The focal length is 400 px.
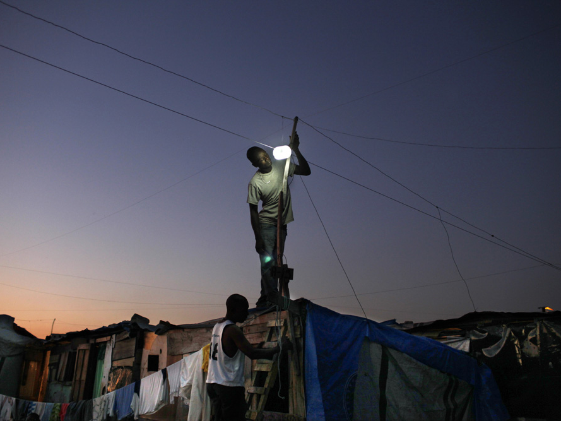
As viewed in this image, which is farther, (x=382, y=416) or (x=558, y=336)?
(x=558, y=336)

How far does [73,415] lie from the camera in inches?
358

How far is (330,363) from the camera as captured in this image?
4.94 meters

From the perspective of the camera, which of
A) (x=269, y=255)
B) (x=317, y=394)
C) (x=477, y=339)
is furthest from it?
(x=477, y=339)

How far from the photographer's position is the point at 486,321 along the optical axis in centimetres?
863

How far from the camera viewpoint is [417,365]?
6142 millimetres

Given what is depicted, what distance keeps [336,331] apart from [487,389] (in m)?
4.05

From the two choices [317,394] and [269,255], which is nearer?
[317,394]

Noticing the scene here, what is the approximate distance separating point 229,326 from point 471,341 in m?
6.57

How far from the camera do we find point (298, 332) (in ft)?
16.6

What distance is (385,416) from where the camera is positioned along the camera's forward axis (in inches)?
214

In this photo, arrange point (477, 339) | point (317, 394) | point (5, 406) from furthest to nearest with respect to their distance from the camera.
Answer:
point (5, 406)
point (477, 339)
point (317, 394)

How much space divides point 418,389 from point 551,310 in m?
3.99

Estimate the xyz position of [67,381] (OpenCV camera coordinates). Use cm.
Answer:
(-754, 606, 1397)

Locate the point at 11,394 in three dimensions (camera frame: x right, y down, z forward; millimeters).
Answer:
(-10368, 7064, 15120)

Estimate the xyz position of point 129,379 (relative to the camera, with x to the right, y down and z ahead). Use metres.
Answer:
(-4.15, 4.63, 10.81)

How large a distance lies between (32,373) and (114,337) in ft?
22.9

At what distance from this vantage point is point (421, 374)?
6178mm

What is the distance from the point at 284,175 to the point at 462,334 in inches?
226

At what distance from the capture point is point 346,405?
488 cm

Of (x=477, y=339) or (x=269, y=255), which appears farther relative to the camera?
(x=477, y=339)

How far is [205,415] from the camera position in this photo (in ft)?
18.0

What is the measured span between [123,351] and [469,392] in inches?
356
